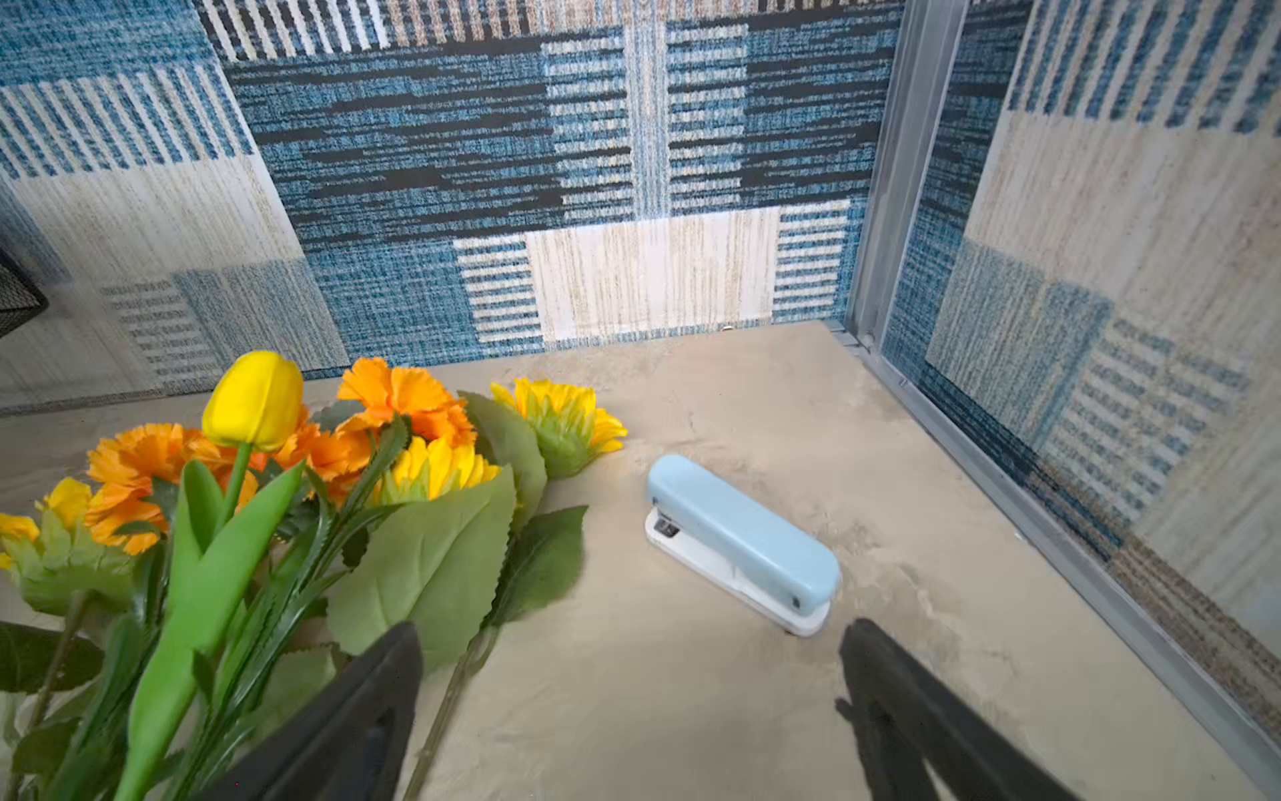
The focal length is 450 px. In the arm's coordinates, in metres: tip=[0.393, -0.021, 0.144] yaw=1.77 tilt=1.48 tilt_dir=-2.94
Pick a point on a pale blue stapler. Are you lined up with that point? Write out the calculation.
Pale blue stapler: pixel (742, 541)
Going straight down, the gripper lands: below the image
Gap right in the image ≈ 0.046 m
Gap up in the image ≈ 0.101 m
Image right, in the arm's axes = (cos(yaw), sin(yaw)) = (cos(1.77), sin(1.77)) = (-0.198, 0.980)
Image up, in the arm's axes = (-sin(yaw), cos(yaw)) = (-0.980, -0.198)
Move = gap right × image right + gap up × image up = 0.046 × (-0.198, 0.980) + 0.101 × (-0.980, -0.198) = (-0.108, 0.025) m
Target = tip + move = (0.393, -0.021) + (-0.108, 0.025) = (0.285, 0.004) m
Distance to move = √((-0.108)² + 0.025²) = 0.111 m
Lined up (within 0.02 m)? 0.111 ≥ 0.02, so no
